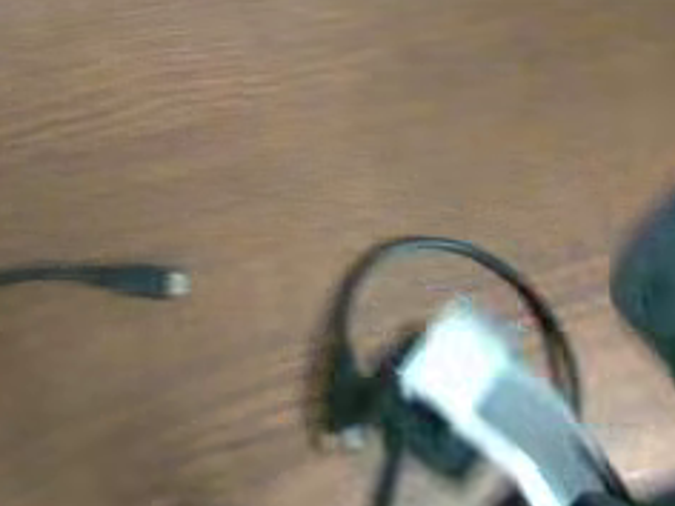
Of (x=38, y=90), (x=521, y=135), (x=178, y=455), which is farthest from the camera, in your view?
(x=521, y=135)

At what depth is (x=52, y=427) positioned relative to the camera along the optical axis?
39.9cm

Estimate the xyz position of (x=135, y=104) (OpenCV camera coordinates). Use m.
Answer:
(-0.106, -0.078, 0.474)

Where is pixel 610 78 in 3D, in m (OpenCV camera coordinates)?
(0.162, -0.108, 0.605)

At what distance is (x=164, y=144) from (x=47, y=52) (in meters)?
0.079

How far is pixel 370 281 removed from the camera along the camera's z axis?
19.19 inches

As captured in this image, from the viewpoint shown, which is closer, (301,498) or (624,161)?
(301,498)

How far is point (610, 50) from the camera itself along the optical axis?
614mm

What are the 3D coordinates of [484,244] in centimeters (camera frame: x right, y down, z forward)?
(7.5, -0.5, 52.2)

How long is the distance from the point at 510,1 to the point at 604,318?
205 mm

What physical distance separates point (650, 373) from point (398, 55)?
0.218 meters

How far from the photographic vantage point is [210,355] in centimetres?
44.0

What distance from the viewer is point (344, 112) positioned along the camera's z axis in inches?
20.50

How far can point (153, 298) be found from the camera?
17.27 inches

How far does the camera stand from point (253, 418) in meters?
0.437

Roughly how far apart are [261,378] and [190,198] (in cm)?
9.7

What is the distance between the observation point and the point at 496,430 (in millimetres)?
274

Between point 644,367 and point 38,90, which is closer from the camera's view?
point 38,90

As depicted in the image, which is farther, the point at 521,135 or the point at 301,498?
the point at 521,135

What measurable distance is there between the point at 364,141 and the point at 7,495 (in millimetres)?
263

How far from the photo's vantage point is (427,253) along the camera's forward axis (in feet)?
1.663

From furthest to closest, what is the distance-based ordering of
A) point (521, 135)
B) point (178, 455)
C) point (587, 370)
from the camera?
point (521, 135), point (587, 370), point (178, 455)

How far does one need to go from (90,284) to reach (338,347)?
0.126 metres
